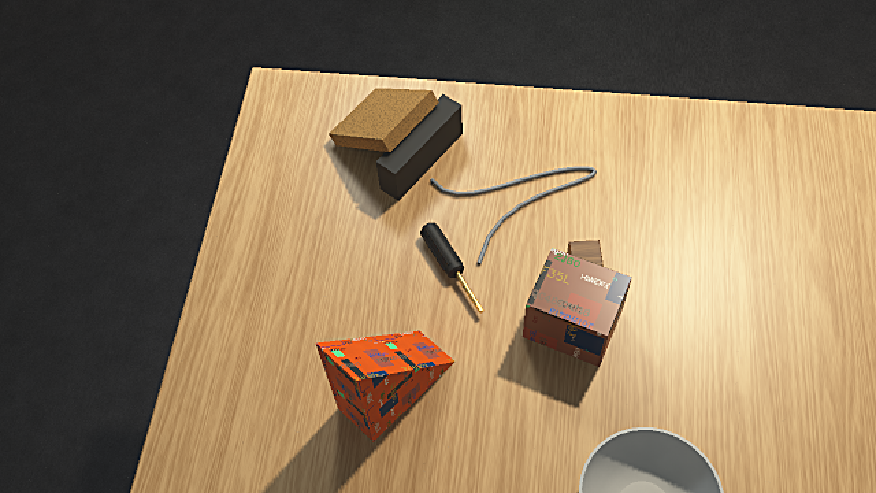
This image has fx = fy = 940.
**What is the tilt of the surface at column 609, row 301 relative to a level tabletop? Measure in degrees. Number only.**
0

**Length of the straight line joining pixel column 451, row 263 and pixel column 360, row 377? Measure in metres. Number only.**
0.26

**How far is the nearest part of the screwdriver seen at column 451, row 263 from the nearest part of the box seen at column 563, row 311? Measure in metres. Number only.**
0.05

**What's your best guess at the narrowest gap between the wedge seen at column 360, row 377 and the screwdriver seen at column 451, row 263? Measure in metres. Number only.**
0.06

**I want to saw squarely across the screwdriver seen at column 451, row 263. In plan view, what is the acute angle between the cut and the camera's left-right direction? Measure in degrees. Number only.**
25

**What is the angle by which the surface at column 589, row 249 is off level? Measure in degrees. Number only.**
0

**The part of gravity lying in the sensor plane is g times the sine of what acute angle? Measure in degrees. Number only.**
31

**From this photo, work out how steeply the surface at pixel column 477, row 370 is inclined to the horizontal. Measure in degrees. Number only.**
0

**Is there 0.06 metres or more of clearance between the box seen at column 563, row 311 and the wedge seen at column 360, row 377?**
yes

